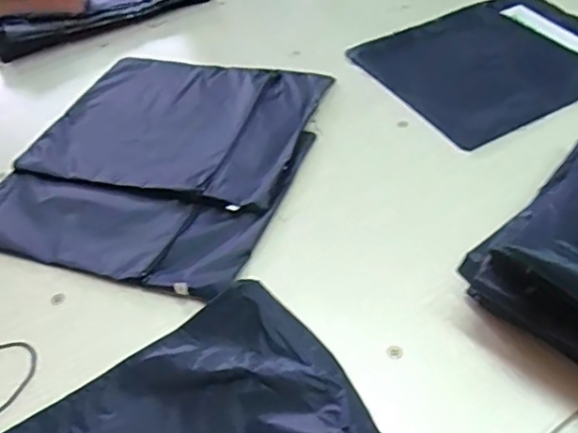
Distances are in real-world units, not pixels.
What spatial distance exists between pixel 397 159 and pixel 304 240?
0.555 feet

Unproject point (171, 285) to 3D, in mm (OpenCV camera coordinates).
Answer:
(-111, 65, 522)

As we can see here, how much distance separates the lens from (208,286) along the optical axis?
518 mm

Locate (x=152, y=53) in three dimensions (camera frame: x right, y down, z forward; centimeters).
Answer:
(-22.3, -26.8, 91.2)

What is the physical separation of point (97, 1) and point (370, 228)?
2.449 feet

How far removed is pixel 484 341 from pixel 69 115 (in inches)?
23.33

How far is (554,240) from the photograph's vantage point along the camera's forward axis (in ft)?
1.295

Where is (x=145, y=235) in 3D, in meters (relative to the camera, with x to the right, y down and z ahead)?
(-0.152, 0.020, 0.586)

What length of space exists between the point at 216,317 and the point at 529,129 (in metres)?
0.447

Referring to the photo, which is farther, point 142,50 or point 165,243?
point 142,50

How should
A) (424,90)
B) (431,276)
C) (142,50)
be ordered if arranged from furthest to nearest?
(142,50)
(424,90)
(431,276)

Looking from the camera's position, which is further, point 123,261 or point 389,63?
point 389,63

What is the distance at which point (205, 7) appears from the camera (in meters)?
0.982

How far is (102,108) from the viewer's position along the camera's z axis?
0.753 metres

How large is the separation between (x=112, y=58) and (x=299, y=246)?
0.508 m

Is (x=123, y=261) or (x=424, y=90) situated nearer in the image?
(x=123, y=261)

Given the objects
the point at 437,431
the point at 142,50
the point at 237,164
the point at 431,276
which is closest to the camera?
the point at 437,431

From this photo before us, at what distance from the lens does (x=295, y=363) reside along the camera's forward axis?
43.5 cm

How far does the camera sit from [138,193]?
2.054 feet

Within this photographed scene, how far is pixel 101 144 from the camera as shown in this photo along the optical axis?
2.300ft

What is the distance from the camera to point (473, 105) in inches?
27.67

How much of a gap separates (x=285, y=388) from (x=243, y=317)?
0.074 metres

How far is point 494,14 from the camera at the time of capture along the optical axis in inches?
34.10
